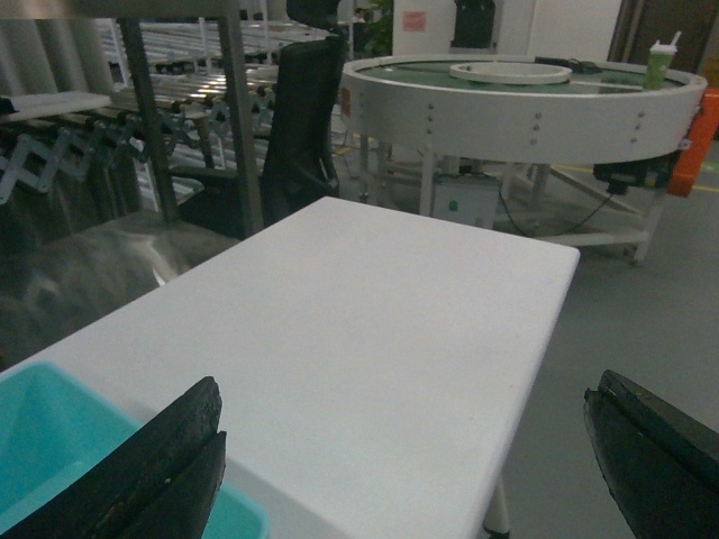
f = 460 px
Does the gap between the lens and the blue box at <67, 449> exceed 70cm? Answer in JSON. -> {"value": false}
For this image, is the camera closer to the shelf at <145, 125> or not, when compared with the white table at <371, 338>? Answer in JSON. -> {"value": false}
